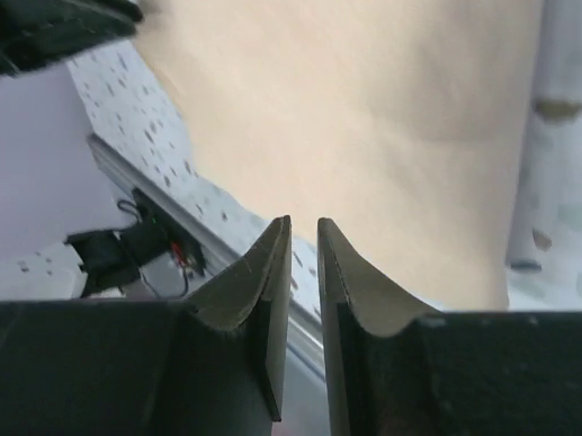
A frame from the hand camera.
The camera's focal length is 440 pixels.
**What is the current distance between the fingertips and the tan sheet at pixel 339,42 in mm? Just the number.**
100

